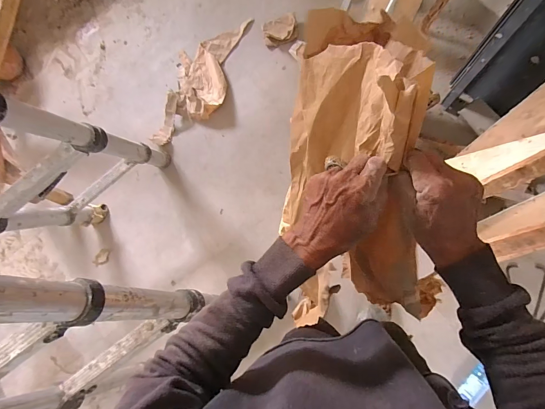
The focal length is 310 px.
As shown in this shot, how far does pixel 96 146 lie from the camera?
0.84 meters

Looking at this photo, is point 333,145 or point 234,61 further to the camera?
point 234,61

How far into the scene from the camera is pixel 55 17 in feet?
5.07

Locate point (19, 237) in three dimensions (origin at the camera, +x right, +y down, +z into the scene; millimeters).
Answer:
(-1096, 140, 1322)

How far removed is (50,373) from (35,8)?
1.72 m

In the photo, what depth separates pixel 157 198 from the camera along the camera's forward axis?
1355 mm

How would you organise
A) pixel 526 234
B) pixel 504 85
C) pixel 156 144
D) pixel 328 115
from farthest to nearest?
pixel 156 144 → pixel 504 85 → pixel 526 234 → pixel 328 115

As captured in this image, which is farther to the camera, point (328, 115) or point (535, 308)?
point (535, 308)

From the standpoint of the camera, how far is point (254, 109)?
4.428 feet

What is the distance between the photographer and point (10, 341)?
0.47 metres

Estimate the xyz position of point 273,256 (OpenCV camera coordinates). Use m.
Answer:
(0.001, 0.059, 0.347)

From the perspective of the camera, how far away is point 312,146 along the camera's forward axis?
1.546 feet

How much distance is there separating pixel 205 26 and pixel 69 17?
0.76 meters

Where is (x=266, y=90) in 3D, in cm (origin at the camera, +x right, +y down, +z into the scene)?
(-2.5, -50.1, 134.6)

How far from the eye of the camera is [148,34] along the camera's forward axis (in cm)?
144.2

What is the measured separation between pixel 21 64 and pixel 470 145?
200.1 cm

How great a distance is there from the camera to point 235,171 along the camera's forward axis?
4.354 feet

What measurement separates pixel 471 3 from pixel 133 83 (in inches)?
57.40

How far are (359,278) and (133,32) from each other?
1512 millimetres

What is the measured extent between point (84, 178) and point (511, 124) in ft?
5.28

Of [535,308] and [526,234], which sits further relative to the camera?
[535,308]

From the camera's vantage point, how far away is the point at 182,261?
130.5cm

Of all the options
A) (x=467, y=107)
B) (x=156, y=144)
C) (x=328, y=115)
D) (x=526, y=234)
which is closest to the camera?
(x=328, y=115)
